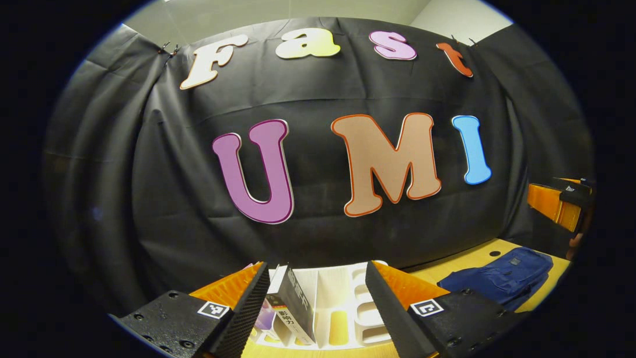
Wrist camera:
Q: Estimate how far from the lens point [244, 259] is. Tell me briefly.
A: I'd estimate 24.9 in.
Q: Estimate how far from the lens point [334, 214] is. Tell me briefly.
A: I'd estimate 22.2 in.
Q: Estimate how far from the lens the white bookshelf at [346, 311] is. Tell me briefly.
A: I'd estimate 17.5 in.
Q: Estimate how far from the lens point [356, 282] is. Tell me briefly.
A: I'd estimate 15.9 in.
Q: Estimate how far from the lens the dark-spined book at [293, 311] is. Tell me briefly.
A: I'd estimate 11.9 in.
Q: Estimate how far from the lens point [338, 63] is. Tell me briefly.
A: I'd estimate 22.4 in.
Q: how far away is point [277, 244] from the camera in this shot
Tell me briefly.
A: Approximately 23.7 in.
